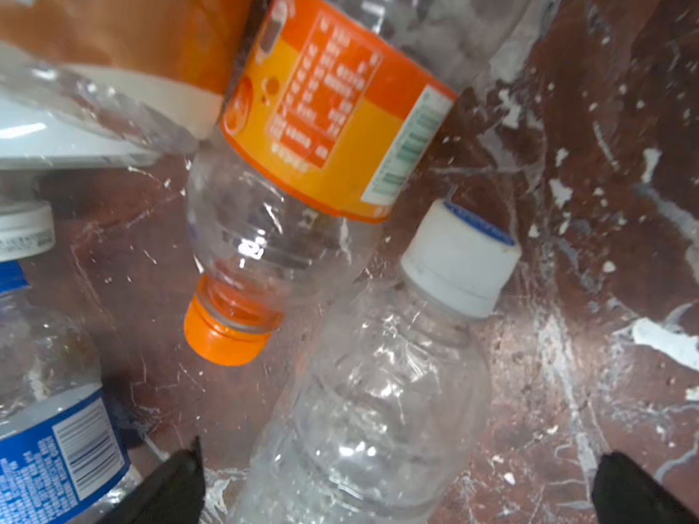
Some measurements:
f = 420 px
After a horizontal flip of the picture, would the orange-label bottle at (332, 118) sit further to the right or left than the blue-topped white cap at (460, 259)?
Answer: Right.
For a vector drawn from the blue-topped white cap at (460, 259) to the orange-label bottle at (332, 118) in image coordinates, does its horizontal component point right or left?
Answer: Left.
